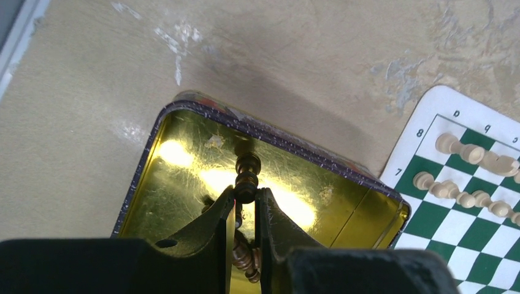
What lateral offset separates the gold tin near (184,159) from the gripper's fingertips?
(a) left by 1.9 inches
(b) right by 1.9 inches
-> a
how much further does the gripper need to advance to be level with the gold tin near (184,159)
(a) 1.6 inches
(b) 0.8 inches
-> a
